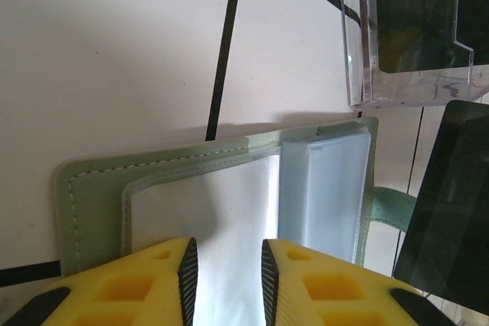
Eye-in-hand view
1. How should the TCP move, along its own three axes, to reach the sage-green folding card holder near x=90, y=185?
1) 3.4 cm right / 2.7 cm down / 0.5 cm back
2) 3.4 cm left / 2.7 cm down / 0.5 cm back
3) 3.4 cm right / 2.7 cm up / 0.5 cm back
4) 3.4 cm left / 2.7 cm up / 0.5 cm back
4
